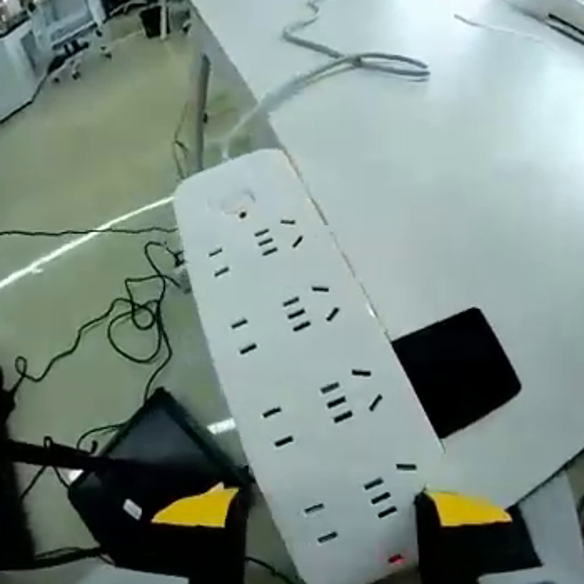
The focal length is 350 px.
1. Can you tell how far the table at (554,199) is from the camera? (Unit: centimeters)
21.1cm.
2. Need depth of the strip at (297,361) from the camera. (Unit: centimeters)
That's 14.4cm.
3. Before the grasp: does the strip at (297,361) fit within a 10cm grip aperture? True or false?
true
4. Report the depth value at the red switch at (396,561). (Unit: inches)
Roughly 4.4in.
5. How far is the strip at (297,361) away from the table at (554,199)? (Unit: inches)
It comes to 9.0in.
